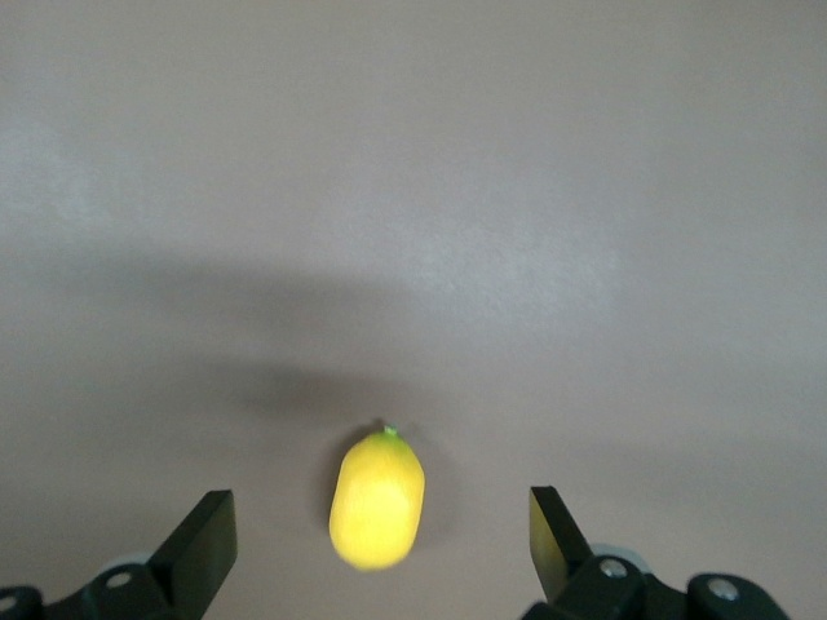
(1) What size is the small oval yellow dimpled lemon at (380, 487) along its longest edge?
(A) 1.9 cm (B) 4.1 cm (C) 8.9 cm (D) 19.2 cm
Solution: (C) 8.9 cm
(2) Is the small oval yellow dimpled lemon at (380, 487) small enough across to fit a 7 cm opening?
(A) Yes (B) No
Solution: (A) Yes
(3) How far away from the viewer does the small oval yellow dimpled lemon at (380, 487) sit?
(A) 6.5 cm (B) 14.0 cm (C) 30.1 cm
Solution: (C) 30.1 cm
